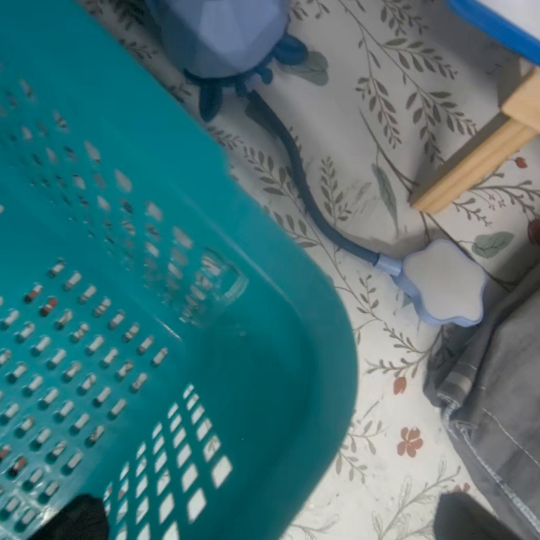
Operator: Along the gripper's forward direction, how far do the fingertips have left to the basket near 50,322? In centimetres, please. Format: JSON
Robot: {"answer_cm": 8.6}
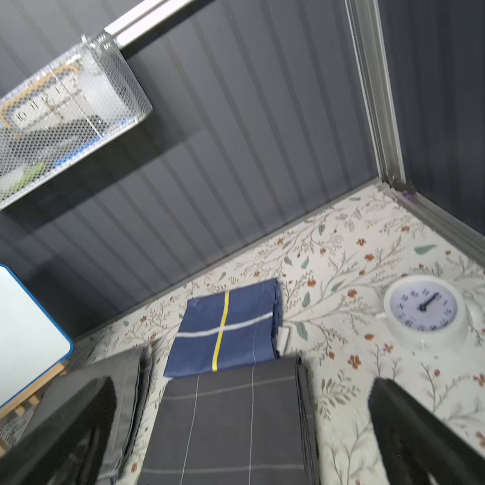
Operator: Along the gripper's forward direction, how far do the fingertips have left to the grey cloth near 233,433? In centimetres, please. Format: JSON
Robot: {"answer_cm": 14.6}
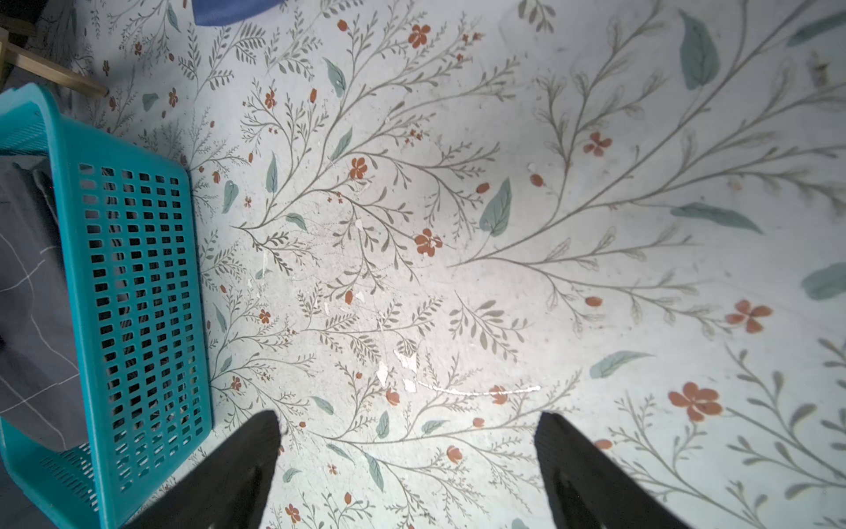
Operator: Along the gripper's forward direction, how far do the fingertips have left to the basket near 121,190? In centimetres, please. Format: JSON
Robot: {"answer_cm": 17.4}
